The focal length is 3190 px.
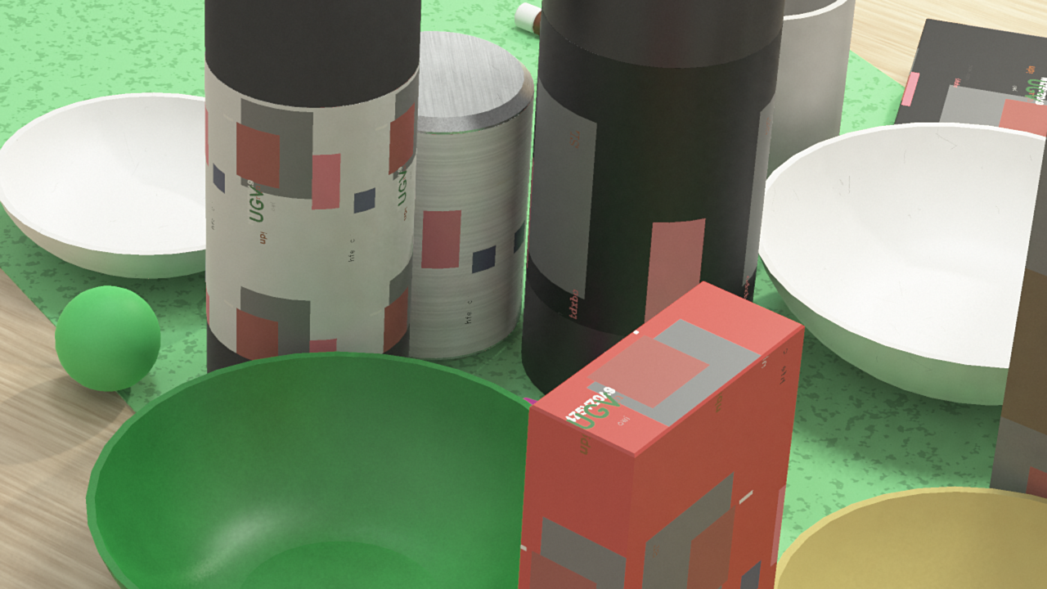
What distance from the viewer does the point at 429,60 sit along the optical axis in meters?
1.21

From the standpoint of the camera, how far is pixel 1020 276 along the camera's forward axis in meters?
1.30

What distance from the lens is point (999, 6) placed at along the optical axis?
4.948 feet

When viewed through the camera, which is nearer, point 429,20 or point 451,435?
point 451,435

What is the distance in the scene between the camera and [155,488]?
3.648 ft

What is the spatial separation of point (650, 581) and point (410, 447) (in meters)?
0.21

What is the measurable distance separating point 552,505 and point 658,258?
242 mm

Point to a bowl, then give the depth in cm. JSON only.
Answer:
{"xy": [113, 184], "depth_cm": 132.5}

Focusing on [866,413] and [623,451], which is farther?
[866,413]

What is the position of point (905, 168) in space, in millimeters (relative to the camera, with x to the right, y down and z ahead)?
(157, -52, 1313)

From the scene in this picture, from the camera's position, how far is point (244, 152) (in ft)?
3.66

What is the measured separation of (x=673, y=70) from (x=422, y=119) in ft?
0.34

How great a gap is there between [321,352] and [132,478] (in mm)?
88

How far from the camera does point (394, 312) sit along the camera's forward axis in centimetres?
116.6

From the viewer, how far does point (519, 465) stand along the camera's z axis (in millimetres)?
1126

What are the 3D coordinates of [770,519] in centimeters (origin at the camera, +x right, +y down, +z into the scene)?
(7.8, 7.1, 100.6)

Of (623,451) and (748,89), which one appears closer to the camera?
(623,451)

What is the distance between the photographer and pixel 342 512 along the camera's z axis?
114.3 centimetres
